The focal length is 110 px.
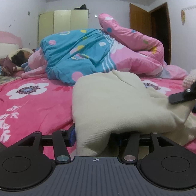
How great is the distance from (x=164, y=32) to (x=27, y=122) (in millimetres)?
2847

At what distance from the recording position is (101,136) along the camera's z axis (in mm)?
101

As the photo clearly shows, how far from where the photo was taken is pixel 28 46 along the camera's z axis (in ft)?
5.26

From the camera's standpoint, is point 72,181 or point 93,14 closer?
point 72,181

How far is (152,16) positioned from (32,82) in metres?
3.22

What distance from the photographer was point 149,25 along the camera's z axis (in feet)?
7.54

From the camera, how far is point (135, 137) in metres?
0.09

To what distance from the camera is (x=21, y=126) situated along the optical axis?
20.6 centimetres

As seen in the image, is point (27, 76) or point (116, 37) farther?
point (116, 37)

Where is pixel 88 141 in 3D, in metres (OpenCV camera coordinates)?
(-0.008, 0.042, 0.102)

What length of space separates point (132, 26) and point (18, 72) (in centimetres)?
252.7

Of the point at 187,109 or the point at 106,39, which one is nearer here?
the point at 187,109

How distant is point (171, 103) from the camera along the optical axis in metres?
0.14

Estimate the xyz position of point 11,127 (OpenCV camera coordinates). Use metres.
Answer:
(-0.194, 0.067, 0.192)

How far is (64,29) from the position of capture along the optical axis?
1932 millimetres

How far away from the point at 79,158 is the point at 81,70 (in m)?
0.56

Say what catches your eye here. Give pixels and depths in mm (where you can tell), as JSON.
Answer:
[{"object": "person", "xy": [19, 56], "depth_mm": 879}, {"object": "pink flowered bedspread", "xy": [35, 105], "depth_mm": 316}, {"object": "cream garment", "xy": [111, 98]}]

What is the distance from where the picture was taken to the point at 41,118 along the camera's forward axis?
9.67 inches
